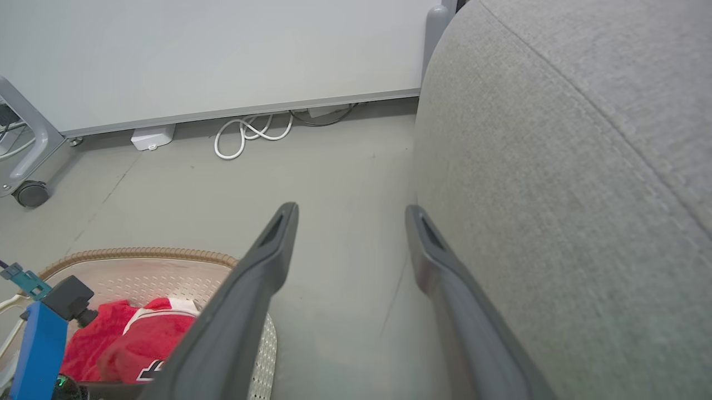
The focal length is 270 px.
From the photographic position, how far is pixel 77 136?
674 millimetres

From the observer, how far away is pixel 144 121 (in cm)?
65.0

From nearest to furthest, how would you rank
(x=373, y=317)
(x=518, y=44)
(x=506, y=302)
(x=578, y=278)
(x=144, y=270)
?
(x=578, y=278)
(x=506, y=302)
(x=518, y=44)
(x=144, y=270)
(x=373, y=317)

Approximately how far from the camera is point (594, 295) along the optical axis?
91 millimetres

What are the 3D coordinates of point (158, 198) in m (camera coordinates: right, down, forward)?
(-0.422, 0.002, 0.579)

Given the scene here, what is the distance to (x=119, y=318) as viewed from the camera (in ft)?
1.143

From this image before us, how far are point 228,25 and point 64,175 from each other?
600 mm

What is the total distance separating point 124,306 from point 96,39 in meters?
0.518

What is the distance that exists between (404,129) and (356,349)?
484 millimetres

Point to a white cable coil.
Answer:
[250,133]

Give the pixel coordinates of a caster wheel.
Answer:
(30, 194)

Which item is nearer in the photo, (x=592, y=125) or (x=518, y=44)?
(x=592, y=125)

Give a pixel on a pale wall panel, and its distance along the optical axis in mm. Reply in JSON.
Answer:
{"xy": [222, 50], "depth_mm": 536}

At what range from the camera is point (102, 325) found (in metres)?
0.332

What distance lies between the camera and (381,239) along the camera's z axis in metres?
0.469

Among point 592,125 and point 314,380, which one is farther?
point 314,380

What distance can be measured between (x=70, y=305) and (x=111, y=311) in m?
0.162

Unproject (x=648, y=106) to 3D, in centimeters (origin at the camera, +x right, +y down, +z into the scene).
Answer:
(11.5, -3.6, 9.9)

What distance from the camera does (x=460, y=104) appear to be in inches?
8.04

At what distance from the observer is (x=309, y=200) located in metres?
0.539
